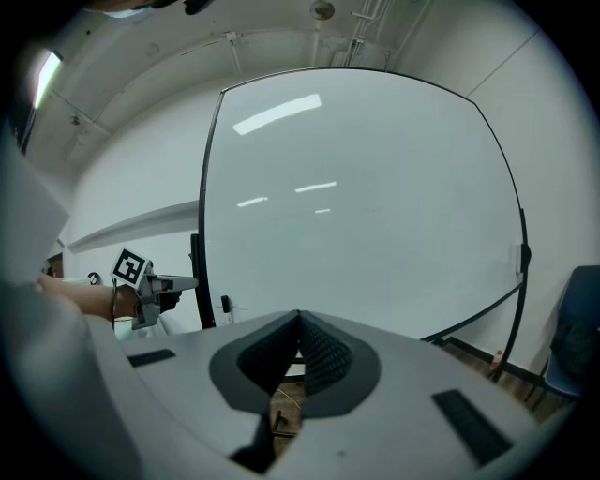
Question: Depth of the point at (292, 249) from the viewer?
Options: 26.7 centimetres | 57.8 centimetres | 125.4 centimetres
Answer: 26.7 centimetres

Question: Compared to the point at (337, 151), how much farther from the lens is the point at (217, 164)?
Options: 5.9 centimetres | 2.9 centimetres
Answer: 5.9 centimetres

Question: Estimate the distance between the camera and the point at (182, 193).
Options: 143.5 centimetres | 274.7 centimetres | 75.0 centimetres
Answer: 75.0 centimetres

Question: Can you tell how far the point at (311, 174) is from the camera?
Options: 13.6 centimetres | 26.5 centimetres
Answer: 26.5 centimetres

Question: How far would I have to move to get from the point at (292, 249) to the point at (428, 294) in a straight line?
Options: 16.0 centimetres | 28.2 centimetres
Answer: 28.2 centimetres

